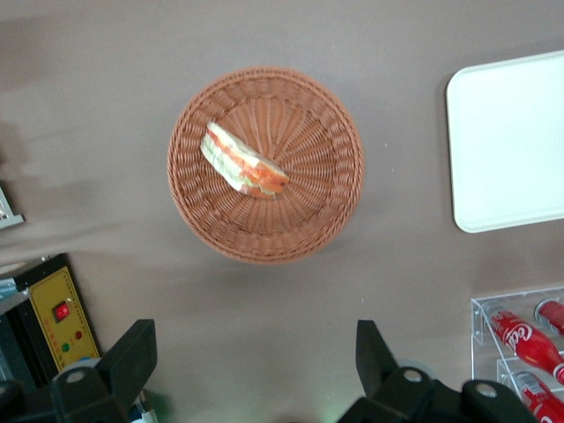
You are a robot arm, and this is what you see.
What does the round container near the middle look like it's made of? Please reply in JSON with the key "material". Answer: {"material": "woven wicker"}
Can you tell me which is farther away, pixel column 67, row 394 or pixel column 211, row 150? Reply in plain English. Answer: Pixel column 211, row 150 is the more distant one.
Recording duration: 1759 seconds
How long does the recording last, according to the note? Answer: 1759 seconds
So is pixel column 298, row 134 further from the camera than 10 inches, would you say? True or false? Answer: True.
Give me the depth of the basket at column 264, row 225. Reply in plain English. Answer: Somewhere near 22.6 inches.
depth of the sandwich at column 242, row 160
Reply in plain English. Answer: It's about 18.8 inches away.
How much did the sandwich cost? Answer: The photo doesn't show its price, so I can't tell.
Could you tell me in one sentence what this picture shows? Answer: A grey surface seen from above holds a round woven basket with a sandwich in it, a pale tray, some red bottles in a clear holder and a black and yellow device, with dark gripper fingers at the bottom edge.
